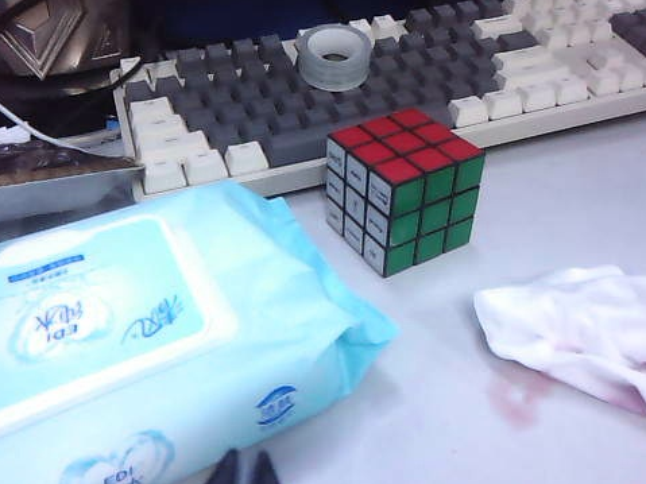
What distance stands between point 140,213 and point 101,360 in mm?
74

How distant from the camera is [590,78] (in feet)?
1.311

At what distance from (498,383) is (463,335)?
0.092 ft

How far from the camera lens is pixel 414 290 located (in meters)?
0.305

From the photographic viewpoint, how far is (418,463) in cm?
23.6

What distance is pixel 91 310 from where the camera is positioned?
217 mm

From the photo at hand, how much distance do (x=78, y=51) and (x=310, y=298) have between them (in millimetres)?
293

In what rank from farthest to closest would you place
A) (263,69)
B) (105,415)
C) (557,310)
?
(263,69)
(557,310)
(105,415)

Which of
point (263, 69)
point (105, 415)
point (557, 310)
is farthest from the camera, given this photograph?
point (263, 69)

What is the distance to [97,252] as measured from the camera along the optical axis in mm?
238

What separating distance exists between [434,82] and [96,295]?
26.3 cm

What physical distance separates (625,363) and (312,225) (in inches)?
6.54

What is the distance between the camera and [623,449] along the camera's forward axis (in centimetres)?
23.8

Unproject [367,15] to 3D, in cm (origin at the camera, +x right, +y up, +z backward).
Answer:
(4.1, 21.1, -56.2)

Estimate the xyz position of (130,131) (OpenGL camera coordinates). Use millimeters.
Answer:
(-119, 68, -371)

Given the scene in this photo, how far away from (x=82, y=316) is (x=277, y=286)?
0.230ft

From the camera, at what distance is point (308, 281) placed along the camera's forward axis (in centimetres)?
23.8

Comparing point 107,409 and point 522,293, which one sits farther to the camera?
point 522,293

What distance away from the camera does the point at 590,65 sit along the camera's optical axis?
0.412m

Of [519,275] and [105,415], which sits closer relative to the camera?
[105,415]

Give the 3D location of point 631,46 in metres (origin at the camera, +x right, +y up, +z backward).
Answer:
(0.216, 0.137, -0.430)

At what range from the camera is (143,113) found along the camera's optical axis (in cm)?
37.5

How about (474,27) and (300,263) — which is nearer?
(300,263)
